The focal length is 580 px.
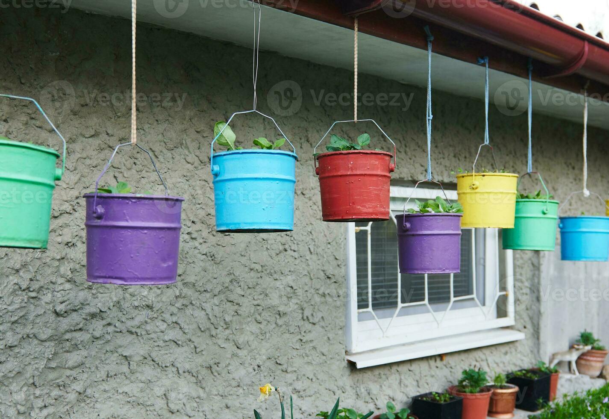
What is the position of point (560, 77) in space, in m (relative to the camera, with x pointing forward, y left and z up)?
(3.67, -1.60, 0.83)

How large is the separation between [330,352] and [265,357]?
18.5 inches

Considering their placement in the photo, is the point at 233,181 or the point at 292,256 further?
the point at 292,256

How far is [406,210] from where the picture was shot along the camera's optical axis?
404 cm

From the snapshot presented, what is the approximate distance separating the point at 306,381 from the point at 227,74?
176 centimetres

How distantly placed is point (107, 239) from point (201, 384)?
136 cm

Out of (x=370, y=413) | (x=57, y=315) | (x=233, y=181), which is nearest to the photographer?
(x=233, y=181)

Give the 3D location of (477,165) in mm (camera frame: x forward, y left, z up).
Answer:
(4453, -1319, 337)

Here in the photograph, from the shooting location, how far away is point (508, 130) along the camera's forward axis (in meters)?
4.79

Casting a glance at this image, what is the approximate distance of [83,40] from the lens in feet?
8.54

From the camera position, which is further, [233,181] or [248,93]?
[248,93]

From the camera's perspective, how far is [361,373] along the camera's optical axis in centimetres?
361

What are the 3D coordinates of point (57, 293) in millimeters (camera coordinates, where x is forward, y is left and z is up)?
(2502, 1057, -361)

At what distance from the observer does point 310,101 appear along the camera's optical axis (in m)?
3.45

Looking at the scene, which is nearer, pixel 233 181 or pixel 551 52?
pixel 233 181

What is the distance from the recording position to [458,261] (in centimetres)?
275

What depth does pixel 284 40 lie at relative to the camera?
120 inches

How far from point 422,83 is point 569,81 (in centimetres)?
93

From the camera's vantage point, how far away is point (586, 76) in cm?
351

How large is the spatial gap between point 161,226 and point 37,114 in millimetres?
1021

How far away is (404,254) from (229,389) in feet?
3.76

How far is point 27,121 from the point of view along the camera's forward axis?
96.2 inches

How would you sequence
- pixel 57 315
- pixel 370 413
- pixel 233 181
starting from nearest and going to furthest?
pixel 233 181
pixel 57 315
pixel 370 413
